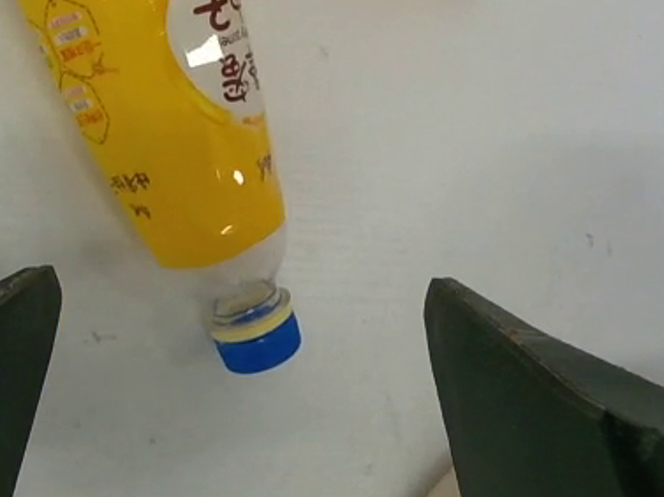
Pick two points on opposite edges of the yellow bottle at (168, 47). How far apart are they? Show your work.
Real size ≈ 5.9 cm
Edge pixels: (61, 90), (242, 18)
Size in pixels = √((242 − 61)² + (90 − 18)²) = 195 px
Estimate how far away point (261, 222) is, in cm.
22.3
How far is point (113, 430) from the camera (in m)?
0.245
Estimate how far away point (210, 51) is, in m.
0.201
